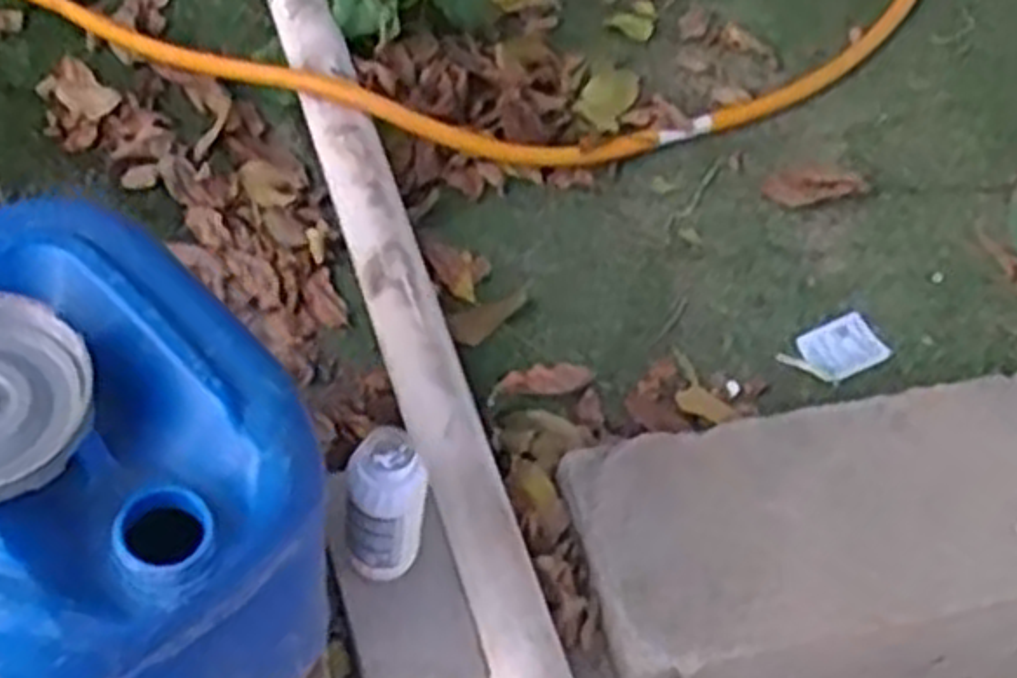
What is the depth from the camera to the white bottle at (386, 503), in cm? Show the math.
Opposite edges: (387, 425), (385, 581)
Actual size parallel to the image plane: about 13.7 cm
Size in pixels = sqrt((387 - 385)^2 + (581 - 425)^2) = 156 px
Focal length: about 1170 px
Depth = focal length * actual size / size in pixels = 1170 * 13.7 / 156 = 102.8 cm
